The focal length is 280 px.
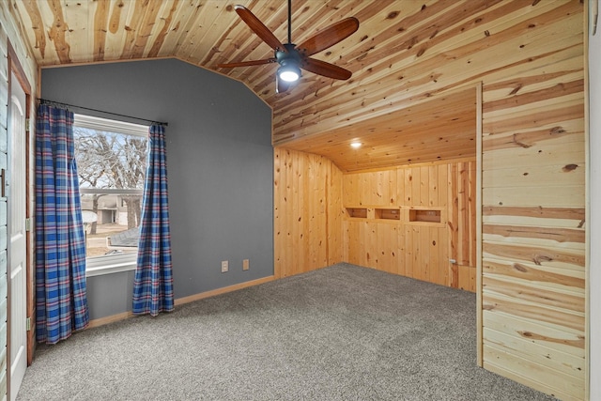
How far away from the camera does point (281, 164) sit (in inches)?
160

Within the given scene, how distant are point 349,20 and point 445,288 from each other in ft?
10.8

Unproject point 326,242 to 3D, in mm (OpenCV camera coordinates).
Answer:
(438, 717, 4695)

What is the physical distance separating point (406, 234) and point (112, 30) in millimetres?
3998

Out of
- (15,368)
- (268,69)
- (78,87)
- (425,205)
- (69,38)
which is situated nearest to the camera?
(15,368)

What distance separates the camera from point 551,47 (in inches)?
63.1

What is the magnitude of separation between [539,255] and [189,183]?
312 cm

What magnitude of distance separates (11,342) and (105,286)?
1.04m

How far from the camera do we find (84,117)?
2525 millimetres

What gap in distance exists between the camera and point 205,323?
8.48 feet

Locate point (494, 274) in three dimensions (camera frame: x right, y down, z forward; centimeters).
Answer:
(128, 49, 183)

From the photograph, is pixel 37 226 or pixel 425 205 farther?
pixel 425 205

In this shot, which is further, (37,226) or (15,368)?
(37,226)

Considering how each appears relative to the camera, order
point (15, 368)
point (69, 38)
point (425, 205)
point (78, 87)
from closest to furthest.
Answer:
point (15, 368) < point (69, 38) < point (78, 87) < point (425, 205)

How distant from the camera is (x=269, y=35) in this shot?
1.64 m

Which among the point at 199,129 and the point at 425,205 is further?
the point at 425,205

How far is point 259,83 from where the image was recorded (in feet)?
11.5

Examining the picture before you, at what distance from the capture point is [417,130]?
9.91ft

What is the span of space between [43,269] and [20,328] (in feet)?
1.73

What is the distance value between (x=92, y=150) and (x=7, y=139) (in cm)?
135

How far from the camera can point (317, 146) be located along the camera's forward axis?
13.1 ft

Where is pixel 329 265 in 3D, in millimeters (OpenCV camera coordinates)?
(486, 1100, 4699)

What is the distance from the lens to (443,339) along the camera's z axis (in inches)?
88.9
